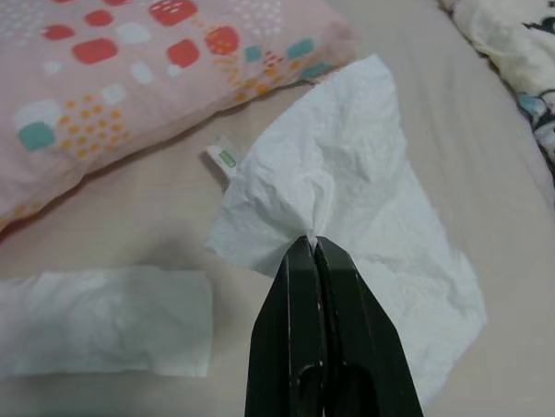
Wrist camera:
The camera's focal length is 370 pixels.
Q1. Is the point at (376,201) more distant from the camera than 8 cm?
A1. Yes.

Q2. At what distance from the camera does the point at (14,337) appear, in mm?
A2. Along the camera's viewing axis, the point at (14,337) is 310 mm out.

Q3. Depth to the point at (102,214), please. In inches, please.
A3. In this image, the depth of the point at (102,214) is roughly 14.7 in.

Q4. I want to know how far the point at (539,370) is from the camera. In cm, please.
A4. The point at (539,370) sits 37.5 cm from the camera.

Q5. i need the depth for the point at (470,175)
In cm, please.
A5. From where the picture was taken, the point at (470,175) is about 50.3 cm away.

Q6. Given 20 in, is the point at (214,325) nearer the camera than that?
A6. Yes.

